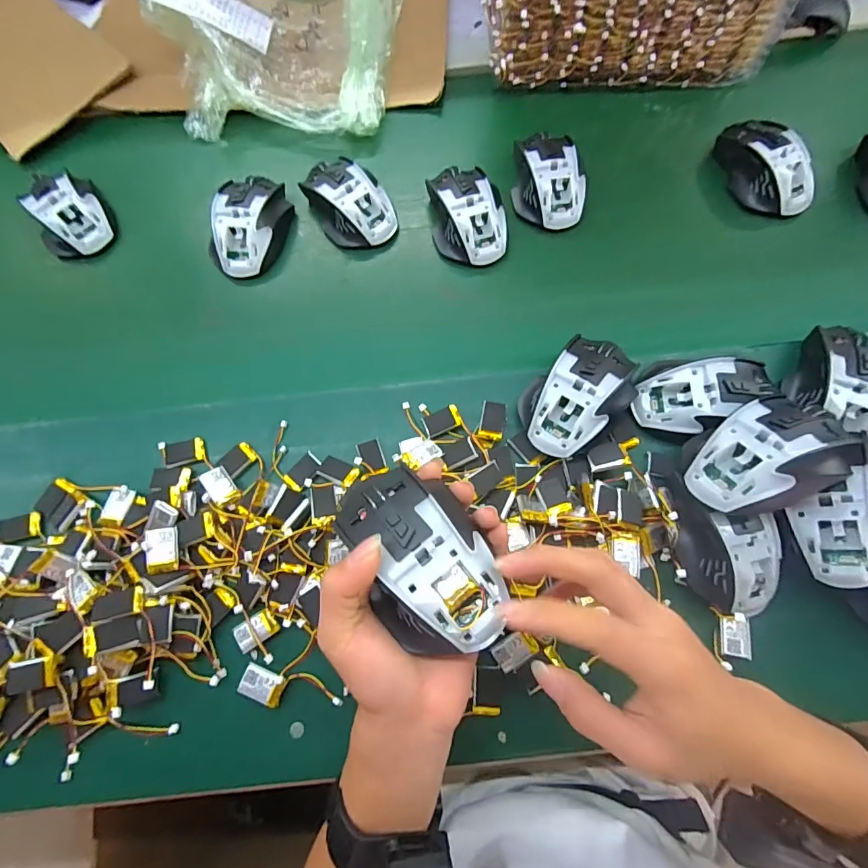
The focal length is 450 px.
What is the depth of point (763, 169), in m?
0.438
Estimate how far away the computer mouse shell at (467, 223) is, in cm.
45.1
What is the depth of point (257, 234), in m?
0.436
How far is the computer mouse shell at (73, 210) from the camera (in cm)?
46.7
